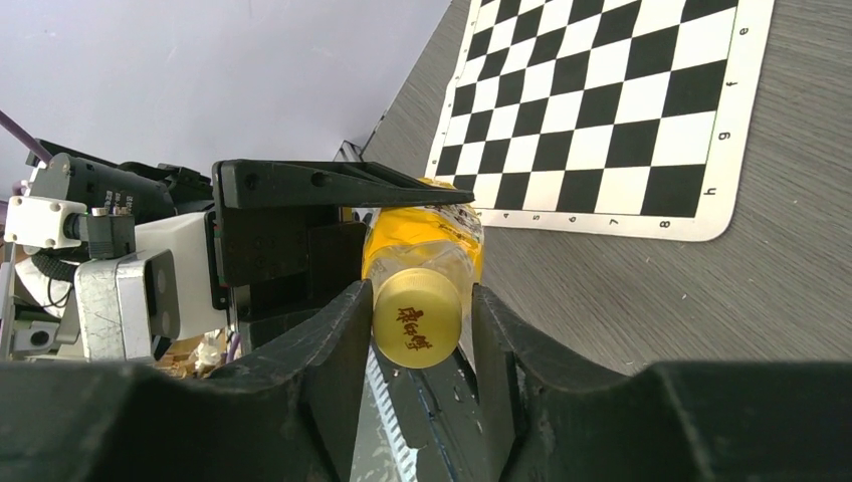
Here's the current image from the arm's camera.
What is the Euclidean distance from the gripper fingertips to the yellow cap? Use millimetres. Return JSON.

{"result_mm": 11}

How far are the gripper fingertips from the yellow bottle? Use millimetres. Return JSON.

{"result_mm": 27}

